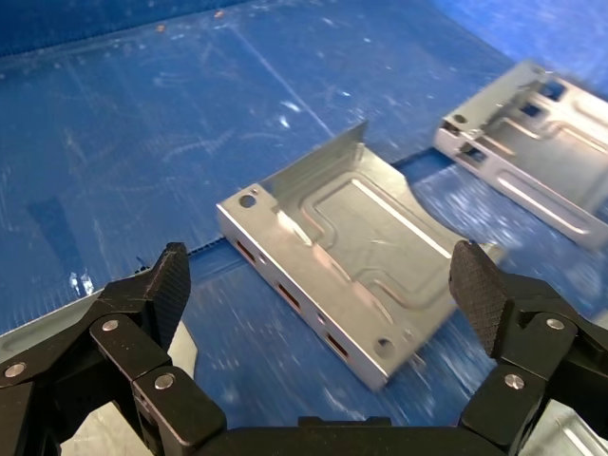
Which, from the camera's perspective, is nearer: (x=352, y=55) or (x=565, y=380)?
(x=565, y=380)

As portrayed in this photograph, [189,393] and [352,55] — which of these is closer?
[189,393]

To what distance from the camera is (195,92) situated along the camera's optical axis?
0.294 meters

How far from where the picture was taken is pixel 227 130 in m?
0.271

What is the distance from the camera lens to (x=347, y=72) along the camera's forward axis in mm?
323

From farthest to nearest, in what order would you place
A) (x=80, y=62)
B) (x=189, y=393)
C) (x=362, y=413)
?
(x=80, y=62) > (x=362, y=413) > (x=189, y=393)

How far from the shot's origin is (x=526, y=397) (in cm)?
7.8

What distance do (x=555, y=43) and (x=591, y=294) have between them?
21.7cm

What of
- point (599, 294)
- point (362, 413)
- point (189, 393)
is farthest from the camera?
point (599, 294)

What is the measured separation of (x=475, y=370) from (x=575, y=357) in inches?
3.56

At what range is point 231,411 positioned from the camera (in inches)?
6.56

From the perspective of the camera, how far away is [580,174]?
0.891ft

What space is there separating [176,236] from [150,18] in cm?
22.6

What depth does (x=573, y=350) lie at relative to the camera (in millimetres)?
104

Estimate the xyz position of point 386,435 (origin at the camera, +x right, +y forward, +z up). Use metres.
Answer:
(0.014, 0.069, -0.035)

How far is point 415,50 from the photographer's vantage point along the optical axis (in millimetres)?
352

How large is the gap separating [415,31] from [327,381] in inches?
12.68

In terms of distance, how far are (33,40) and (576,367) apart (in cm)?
37.9

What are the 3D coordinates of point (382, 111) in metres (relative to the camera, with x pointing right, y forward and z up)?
(0.055, 0.296, 0.083)

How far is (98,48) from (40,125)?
9.2 centimetres

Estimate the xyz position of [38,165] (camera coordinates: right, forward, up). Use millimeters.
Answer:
(-157, 240, 37)

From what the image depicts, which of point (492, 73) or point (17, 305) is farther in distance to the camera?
point (492, 73)

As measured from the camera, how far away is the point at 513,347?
94mm
